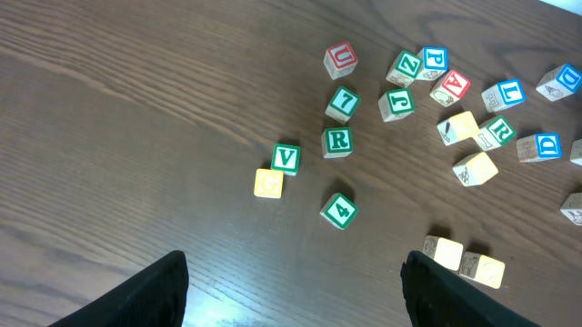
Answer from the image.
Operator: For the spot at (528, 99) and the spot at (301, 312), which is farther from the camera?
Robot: spot at (528, 99)
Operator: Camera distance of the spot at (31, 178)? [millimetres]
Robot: 347
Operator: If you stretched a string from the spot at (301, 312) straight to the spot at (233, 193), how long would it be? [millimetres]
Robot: 160
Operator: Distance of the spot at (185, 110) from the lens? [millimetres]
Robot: 370
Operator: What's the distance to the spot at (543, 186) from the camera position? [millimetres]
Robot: 380
